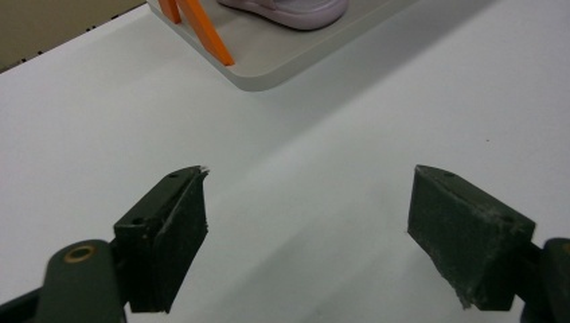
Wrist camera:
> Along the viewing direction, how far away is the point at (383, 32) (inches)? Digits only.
8.7
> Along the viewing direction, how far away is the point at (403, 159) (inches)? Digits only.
5.8
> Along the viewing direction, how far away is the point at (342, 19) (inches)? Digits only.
8.8
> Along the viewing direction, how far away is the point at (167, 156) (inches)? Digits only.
7.2
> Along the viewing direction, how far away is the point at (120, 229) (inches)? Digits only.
2.5
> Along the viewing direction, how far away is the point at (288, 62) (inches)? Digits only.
8.0
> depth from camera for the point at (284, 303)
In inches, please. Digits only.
4.6
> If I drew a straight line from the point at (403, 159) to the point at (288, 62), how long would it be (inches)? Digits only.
4.1
